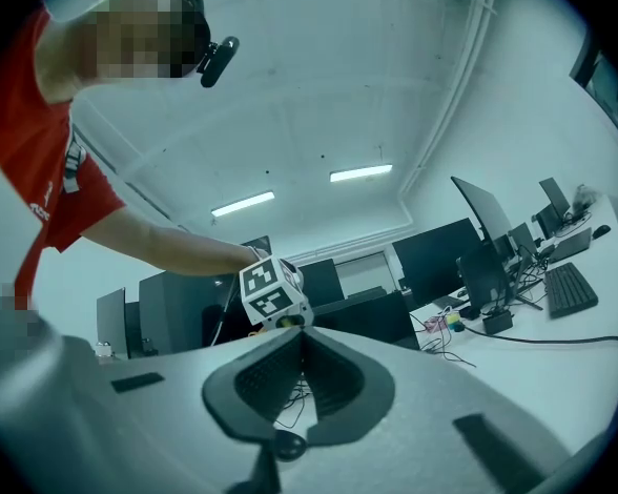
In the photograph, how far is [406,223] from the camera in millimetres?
3537

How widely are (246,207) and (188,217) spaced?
138.1cm

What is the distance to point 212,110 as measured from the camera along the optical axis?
1575 mm

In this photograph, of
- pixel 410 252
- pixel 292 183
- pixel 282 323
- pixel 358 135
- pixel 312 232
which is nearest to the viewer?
pixel 282 323

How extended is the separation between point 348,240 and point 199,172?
334.2 cm

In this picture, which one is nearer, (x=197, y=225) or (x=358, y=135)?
(x=358, y=135)

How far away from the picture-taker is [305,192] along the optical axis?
11.498ft

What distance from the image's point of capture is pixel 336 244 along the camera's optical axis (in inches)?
139.18

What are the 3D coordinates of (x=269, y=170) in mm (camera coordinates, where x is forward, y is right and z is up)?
(2817, -749, 1468)

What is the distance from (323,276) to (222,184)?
118.86 inches

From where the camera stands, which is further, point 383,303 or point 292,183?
point 292,183

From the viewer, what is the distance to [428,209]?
2.920 metres

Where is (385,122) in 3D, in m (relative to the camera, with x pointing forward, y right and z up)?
(2.273, 1.387, 2.234)

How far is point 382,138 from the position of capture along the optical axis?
2.572 metres

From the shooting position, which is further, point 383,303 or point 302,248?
point 302,248

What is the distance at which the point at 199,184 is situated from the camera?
2.592 meters

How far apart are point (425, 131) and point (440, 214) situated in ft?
5.484

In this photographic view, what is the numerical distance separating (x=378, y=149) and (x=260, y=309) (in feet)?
11.979

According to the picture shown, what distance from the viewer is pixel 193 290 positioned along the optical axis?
0.409 metres

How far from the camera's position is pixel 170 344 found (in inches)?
14.51

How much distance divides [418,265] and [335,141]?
268.1 centimetres

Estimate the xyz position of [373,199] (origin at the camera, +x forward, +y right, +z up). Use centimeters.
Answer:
(391.0, 169.4, 125.0)

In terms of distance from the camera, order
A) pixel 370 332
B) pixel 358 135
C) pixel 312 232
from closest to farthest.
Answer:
pixel 370 332 → pixel 358 135 → pixel 312 232
